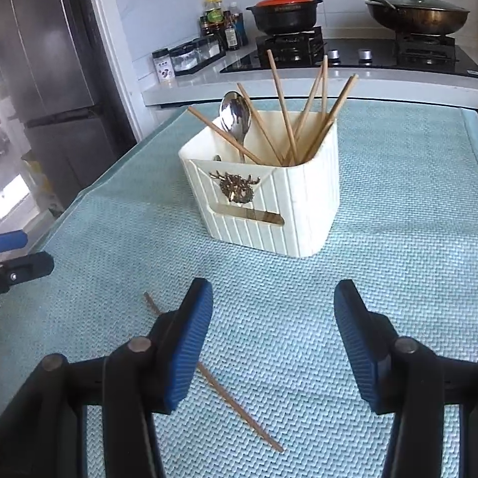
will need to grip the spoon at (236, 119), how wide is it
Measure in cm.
4.0 cm.

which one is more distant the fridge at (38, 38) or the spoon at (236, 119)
The fridge.

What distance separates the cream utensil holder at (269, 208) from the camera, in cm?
31.5 cm.

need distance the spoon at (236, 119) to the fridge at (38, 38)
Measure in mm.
1074 mm.

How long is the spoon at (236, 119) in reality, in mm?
74 mm.

